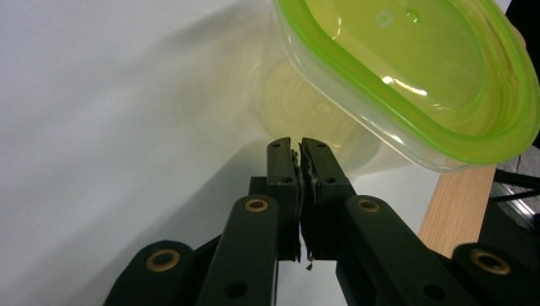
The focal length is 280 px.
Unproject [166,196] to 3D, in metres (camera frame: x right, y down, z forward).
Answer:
(-0.038, 0.016, 0.100)

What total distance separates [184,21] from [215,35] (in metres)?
0.016

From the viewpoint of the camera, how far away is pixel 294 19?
0.254ft

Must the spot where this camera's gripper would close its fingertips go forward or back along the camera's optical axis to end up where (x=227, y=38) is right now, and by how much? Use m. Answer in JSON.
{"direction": "forward", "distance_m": 0.027}

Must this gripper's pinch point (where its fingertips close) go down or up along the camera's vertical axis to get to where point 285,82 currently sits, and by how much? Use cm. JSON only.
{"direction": "up", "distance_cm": 4.3}

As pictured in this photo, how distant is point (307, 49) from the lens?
78 mm

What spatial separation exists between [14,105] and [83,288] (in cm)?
6.7

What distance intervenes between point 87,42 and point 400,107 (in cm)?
12.2

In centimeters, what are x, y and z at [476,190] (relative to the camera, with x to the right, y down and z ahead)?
(14.4, 2.6, 19.1)

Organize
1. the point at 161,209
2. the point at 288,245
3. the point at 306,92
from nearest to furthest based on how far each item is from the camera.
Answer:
the point at 288,245 → the point at 161,209 → the point at 306,92

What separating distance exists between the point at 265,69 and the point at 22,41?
0.099 meters

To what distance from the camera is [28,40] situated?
0.344 ft

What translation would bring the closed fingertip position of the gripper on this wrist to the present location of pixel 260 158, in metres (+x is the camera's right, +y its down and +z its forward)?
(-0.014, -0.005, 0.007)

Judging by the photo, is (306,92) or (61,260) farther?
(306,92)

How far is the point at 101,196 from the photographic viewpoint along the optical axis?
0.092 m

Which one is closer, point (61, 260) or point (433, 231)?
point (61, 260)

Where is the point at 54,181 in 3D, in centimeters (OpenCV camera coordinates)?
(-7.0, 0.9, 8.9)

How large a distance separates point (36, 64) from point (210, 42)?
0.230ft

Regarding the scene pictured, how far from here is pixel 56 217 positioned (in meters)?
0.086

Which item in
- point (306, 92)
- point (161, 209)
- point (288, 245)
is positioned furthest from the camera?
point (306, 92)

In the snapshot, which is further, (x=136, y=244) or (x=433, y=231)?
(x=433, y=231)

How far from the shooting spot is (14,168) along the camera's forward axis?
3.43 inches

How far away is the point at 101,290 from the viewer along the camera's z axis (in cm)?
8.3

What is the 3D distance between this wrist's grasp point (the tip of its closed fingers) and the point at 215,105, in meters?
0.045

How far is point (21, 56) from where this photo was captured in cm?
10.2

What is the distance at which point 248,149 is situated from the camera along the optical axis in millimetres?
119

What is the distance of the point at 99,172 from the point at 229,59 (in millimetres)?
77
